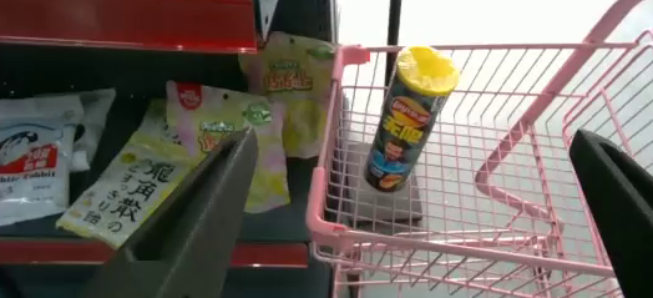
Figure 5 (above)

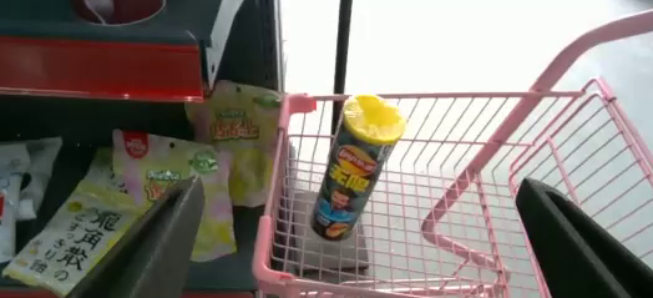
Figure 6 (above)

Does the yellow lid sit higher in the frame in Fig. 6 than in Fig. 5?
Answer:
no
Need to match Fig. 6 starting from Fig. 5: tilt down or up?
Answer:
up
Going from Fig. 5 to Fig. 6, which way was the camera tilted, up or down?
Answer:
up
